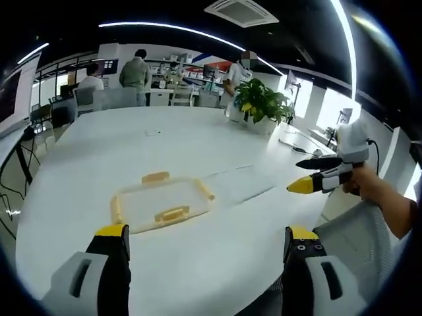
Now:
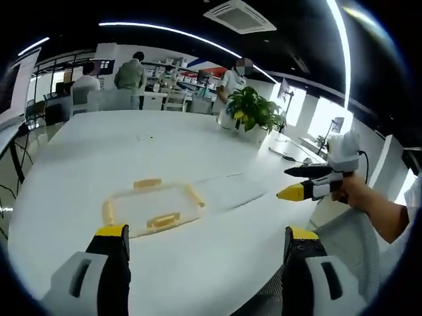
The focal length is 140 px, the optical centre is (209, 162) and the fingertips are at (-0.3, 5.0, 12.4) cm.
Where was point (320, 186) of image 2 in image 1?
[330, 178]
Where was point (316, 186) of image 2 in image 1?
[326, 178]
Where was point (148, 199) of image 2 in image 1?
[157, 193]
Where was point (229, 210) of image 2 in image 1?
[239, 203]
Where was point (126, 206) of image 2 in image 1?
[135, 201]
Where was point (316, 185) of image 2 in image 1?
[326, 178]
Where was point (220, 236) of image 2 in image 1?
[230, 229]
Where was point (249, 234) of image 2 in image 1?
[259, 227]
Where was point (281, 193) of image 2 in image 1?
[291, 186]
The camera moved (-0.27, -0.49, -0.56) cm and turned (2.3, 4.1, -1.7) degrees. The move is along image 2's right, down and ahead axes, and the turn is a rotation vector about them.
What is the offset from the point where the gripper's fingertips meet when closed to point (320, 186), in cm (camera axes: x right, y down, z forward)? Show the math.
Match in image 1: (330, 178)
Lens distortion: too large to triangulate
Depth by eye ≈ 18.2 cm
Right of the camera ≈ 19.3 cm
Down from the camera ≈ 4.2 cm
Offset = (right, down, depth) − fingertips = (19.3, 4.2, 18.2) − (-0.3, 5.0, 12.4) = (19.6, -0.8, 5.8) cm
Would the fingertips close on that exact spot? no
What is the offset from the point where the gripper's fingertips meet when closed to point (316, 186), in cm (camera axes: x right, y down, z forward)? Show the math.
Match in image 1: (326, 178)
Lens distortion: too large to triangulate
Depth by eye ≈ 18.4 cm
Right of the camera ≈ 18.4 cm
Down from the camera ≈ 4.1 cm
Offset = (right, down, depth) − fingertips = (18.4, 4.1, 18.4) − (-0.3, 5.0, 12.4) = (18.7, -0.9, 6.0) cm
Would the fingertips close on that exact spot? no
